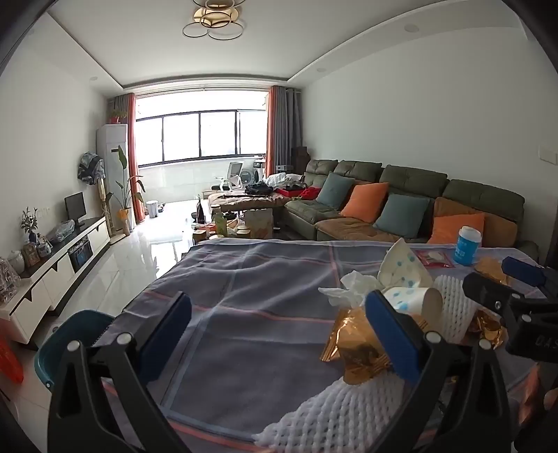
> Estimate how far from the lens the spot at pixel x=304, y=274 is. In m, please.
0.34m
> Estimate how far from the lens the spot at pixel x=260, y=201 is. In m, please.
2.47m
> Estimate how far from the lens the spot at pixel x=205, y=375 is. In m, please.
0.16m
